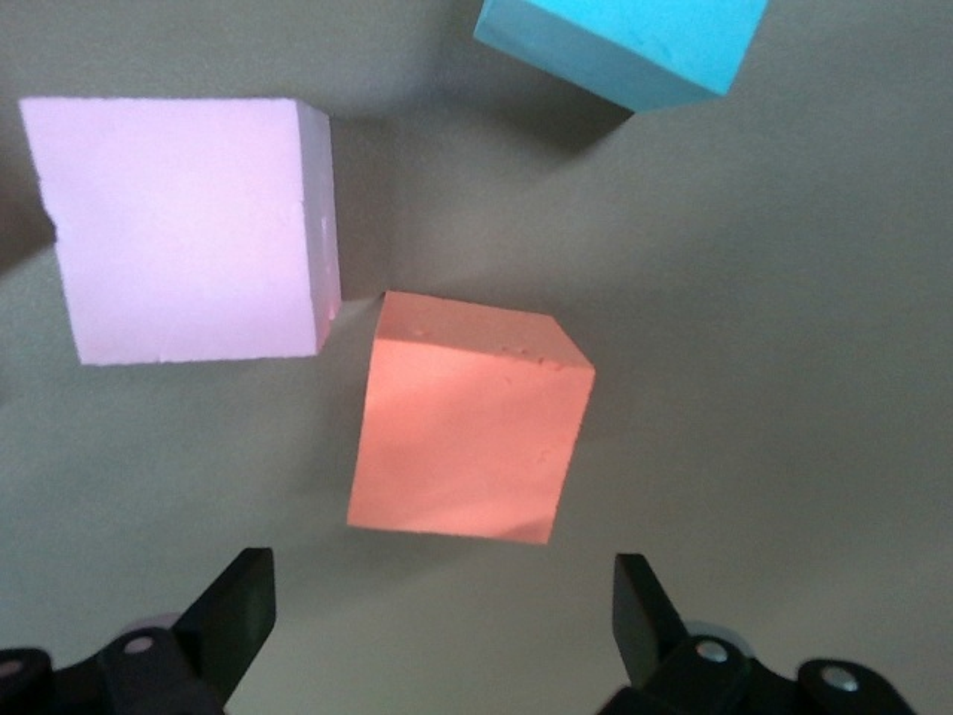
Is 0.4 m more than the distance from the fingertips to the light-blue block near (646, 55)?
Yes
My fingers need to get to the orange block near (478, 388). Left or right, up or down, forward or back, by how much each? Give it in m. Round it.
Right 0.01 m, then up 0.06 m, then forward 0.00 m
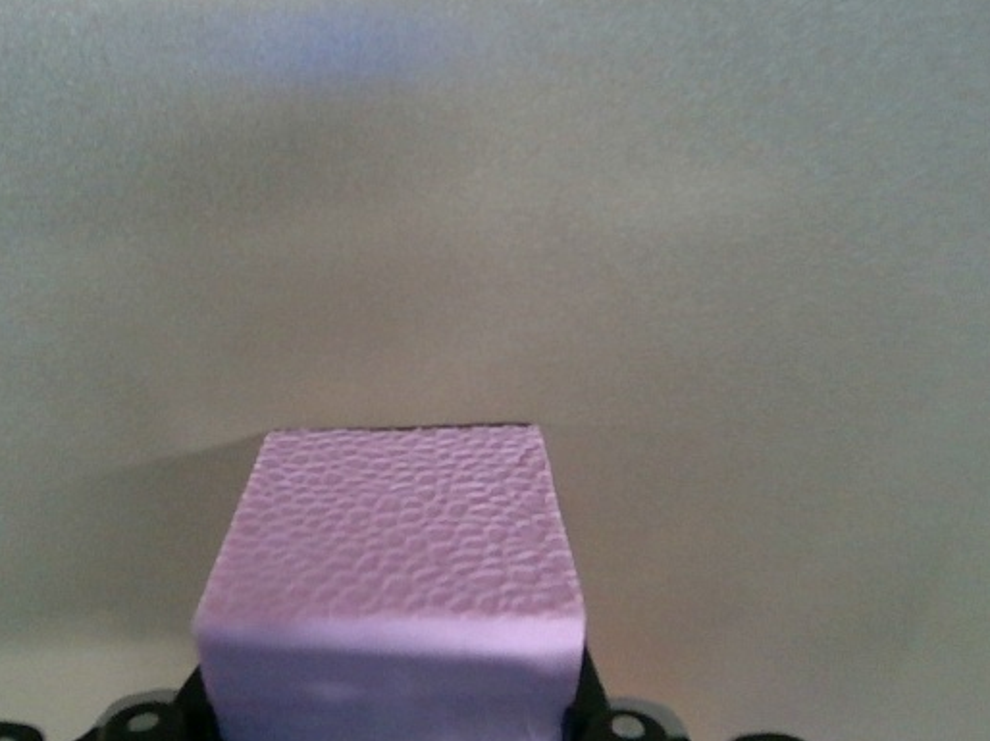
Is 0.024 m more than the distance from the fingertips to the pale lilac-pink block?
No
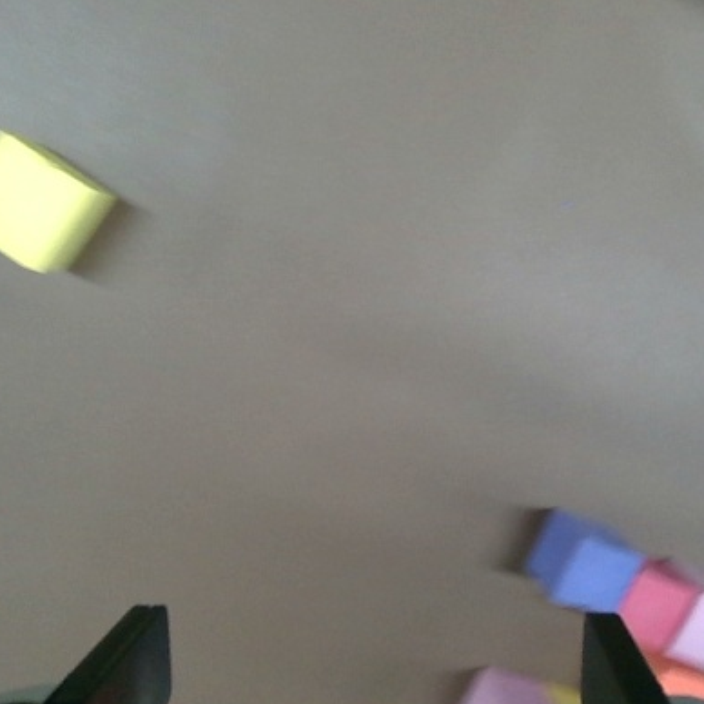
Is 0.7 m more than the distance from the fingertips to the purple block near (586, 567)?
Yes
